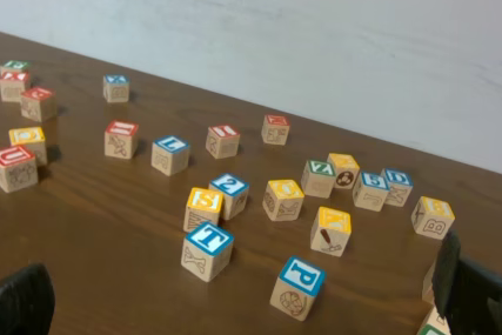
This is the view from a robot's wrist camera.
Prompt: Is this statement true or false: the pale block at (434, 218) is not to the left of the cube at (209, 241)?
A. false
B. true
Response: B. true

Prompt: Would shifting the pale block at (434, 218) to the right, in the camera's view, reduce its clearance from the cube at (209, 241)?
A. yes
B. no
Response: B. no

